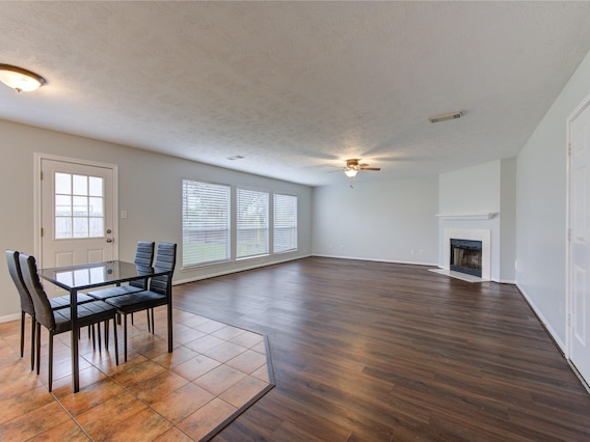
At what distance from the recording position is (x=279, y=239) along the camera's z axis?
27.1 feet

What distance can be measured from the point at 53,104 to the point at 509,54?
13.9ft

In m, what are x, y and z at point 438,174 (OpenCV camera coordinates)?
(3.75, -1.20, 6.92)

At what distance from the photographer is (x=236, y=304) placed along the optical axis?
4120 mm

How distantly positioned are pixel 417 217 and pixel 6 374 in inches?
310

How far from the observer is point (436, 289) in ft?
15.7

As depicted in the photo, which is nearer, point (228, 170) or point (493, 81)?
point (493, 81)

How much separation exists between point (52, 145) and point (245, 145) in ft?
8.50

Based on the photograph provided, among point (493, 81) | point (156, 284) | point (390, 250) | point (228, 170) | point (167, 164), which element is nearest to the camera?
point (493, 81)

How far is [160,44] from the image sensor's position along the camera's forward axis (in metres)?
1.89

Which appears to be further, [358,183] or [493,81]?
[358,183]

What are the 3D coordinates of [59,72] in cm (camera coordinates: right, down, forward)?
(-193, -122, 229)

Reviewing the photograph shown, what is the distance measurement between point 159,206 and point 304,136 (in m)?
3.04

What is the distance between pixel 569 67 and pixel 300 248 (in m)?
7.58

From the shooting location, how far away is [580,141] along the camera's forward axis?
2093mm

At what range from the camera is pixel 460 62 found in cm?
203

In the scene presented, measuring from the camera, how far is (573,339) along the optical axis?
2223 mm

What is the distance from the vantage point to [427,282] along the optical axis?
17.6 feet

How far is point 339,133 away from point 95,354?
366cm

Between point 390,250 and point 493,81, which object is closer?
point 493,81

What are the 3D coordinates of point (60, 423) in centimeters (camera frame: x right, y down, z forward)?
(-145, 126, 173)

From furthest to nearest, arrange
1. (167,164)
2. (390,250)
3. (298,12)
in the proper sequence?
(390,250) > (167,164) > (298,12)

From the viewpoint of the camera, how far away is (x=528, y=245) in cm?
391
